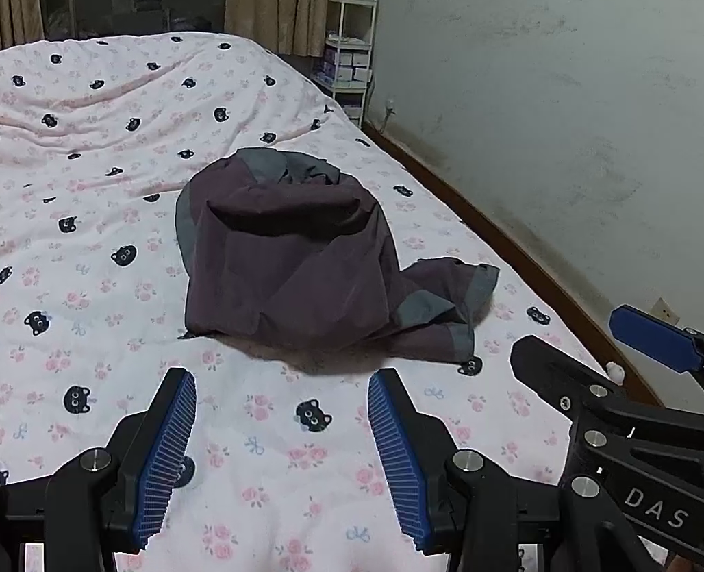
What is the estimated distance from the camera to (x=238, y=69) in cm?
78.3

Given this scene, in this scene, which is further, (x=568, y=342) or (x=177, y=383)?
(x=568, y=342)

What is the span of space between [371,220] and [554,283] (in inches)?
44.43

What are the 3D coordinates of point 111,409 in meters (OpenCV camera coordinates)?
(-0.212, 0.114, 0.323)

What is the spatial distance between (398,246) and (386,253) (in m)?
0.205

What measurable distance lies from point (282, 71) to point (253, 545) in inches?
35.40

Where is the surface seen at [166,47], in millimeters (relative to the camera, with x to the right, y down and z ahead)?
(-394, -539, 769)

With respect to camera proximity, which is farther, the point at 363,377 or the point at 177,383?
the point at 363,377

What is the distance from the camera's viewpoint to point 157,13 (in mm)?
1558

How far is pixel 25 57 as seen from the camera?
22.73 inches

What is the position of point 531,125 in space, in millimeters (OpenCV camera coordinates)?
(611, -510, 1233)

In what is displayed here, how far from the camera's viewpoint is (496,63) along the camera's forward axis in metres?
1.270

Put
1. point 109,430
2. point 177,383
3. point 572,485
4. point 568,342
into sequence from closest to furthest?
point 572,485 → point 177,383 → point 109,430 → point 568,342

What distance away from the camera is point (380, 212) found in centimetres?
38.7

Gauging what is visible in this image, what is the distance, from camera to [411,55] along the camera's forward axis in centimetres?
163.7

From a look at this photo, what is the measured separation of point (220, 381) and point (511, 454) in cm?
28.0

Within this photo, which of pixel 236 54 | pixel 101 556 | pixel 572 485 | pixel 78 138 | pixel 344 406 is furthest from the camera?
pixel 236 54

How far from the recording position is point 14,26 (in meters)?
1.106

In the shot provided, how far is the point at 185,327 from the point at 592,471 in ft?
1.304

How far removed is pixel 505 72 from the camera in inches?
49.34

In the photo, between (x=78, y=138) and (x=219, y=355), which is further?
(x=78, y=138)

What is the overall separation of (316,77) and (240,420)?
6.640ft

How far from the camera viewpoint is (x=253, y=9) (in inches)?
65.67
